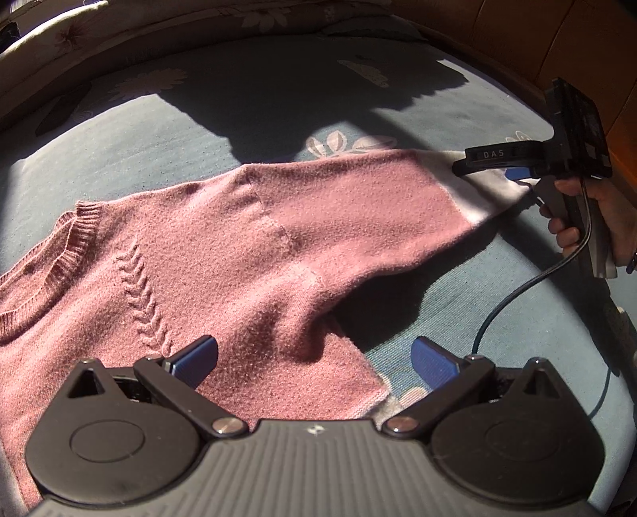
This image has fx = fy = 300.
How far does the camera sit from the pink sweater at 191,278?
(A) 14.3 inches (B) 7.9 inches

(B) 7.9 inches

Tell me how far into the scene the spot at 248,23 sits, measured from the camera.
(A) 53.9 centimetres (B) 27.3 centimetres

(A) 53.9 centimetres

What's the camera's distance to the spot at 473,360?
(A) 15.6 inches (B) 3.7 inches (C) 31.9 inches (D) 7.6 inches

(B) 3.7 inches

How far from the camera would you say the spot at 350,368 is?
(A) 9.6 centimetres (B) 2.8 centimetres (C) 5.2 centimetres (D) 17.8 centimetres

(D) 17.8 centimetres

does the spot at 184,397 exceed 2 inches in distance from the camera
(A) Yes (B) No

(A) Yes

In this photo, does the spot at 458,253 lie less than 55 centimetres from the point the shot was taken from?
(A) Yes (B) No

(A) Yes

